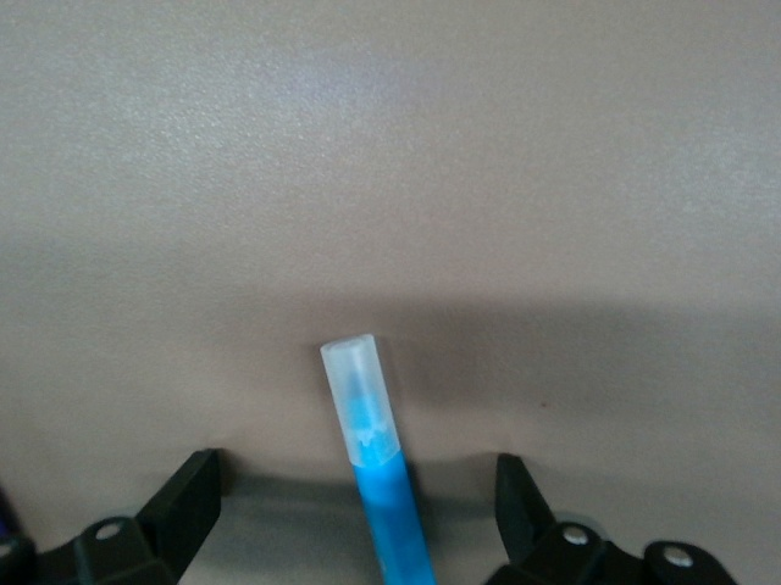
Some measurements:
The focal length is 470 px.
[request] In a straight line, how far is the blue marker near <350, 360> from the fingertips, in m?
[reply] About 0.049 m
